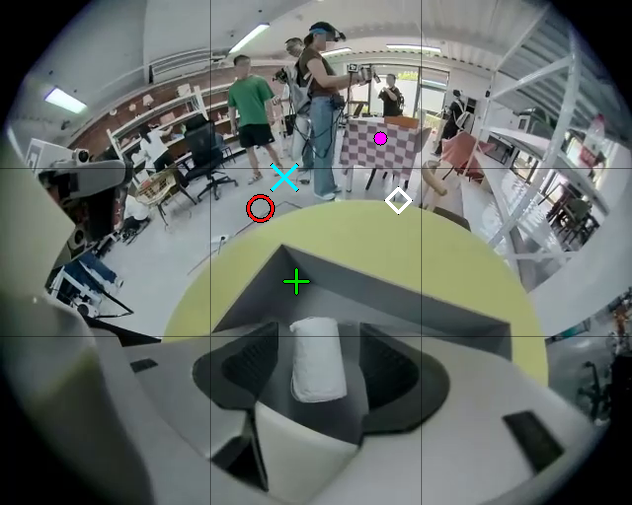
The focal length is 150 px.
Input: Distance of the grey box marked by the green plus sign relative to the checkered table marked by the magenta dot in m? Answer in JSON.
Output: {"answer_m": 1.44}
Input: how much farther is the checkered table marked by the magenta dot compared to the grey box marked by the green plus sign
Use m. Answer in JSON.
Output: {"answer_m": 0.86}
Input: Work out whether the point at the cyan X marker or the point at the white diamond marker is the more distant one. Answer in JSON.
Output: {"answer": "point at the cyan X marker"}
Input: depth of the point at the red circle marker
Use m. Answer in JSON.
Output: {"answer_m": 1.62}
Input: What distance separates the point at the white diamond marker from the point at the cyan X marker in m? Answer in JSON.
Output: {"answer_m": 1.64}
